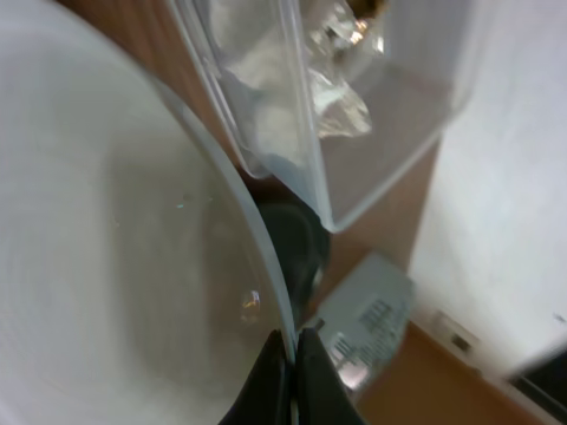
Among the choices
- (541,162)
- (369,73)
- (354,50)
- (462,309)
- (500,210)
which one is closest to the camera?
(354,50)

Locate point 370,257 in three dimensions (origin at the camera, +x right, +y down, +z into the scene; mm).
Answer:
(165, 86, 722)

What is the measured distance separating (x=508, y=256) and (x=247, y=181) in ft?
2.053

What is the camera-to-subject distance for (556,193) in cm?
56.8

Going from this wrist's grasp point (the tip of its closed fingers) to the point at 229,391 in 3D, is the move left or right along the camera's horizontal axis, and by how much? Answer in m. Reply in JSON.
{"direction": "left", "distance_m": 0.019}

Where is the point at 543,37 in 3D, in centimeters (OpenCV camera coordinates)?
(31.3, -21.1, 44.4)

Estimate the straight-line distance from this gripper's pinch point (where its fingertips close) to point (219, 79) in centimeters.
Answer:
20.7

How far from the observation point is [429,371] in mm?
1141

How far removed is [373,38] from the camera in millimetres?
324

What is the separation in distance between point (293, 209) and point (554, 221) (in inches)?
18.46

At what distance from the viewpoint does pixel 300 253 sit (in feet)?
1.647

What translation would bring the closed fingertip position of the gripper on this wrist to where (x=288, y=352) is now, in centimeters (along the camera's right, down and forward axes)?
(-0.2, -0.4, -1.3)

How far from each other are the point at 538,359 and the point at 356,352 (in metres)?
0.541

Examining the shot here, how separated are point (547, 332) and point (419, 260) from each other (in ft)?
1.038

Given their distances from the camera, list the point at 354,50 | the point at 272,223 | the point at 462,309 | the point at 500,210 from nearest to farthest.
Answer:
the point at 354,50 → the point at 272,223 → the point at 500,210 → the point at 462,309

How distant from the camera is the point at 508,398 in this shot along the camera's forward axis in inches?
40.81

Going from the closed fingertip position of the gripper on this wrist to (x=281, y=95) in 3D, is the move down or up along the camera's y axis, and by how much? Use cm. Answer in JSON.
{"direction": "up", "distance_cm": 11.0}

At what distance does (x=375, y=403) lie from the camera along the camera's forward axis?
1.100 metres

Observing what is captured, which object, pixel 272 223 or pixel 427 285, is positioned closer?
pixel 272 223

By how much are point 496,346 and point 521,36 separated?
81.5 centimetres

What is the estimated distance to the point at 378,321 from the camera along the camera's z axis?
661 millimetres

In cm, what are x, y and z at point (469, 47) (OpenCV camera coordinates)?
(26.0, -23.0, 52.2)

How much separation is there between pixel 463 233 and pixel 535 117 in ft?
1.084

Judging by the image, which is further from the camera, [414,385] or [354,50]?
[414,385]

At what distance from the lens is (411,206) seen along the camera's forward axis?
2.441ft

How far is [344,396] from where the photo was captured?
6.2 centimetres

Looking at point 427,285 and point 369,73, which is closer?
point 369,73
